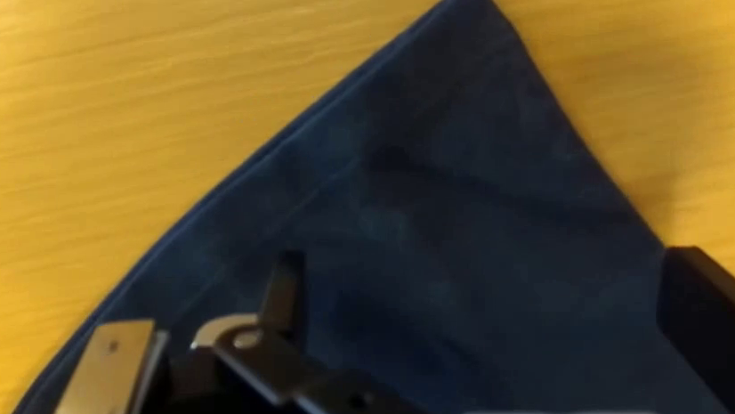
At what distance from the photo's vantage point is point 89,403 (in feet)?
0.317

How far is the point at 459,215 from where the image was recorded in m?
0.177

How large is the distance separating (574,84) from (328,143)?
0.224 ft

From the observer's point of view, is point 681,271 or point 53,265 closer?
point 681,271

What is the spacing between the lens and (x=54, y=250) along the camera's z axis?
0.187 m

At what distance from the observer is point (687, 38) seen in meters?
0.173

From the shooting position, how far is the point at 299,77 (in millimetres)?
177

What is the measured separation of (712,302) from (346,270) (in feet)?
0.294

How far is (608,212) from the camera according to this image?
178 mm

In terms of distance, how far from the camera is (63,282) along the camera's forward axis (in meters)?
0.188

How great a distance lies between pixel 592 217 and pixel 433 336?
5.5 centimetres

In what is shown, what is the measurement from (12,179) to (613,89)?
16.8cm

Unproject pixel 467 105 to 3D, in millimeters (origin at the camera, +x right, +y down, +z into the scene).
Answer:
(27, -27, 173)

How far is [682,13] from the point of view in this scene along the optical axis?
0.172 meters

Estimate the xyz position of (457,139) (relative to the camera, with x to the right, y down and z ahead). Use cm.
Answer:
(2.4, -1.8, 17.5)

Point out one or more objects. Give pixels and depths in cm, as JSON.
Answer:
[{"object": "cloth", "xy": [470, 151], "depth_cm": 17.5}]

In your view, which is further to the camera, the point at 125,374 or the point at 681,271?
the point at 681,271

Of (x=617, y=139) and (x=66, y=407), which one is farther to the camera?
(x=617, y=139)
